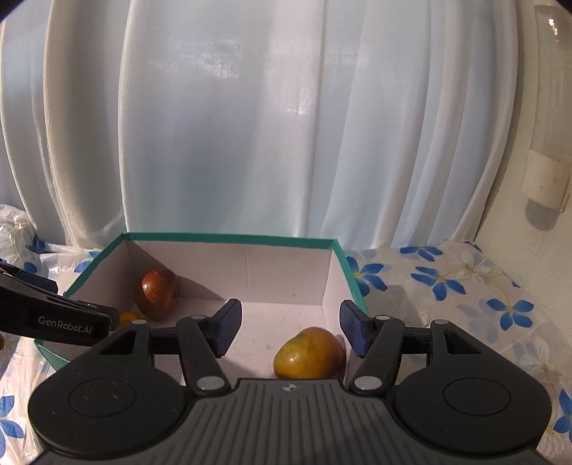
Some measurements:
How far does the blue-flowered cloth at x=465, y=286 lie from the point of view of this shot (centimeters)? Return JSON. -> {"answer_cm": 39.7}
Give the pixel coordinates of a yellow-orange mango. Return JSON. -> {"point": [309, 354]}
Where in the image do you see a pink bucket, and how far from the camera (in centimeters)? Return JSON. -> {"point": null, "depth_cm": null}
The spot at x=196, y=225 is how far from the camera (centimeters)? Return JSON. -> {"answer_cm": 42.4}
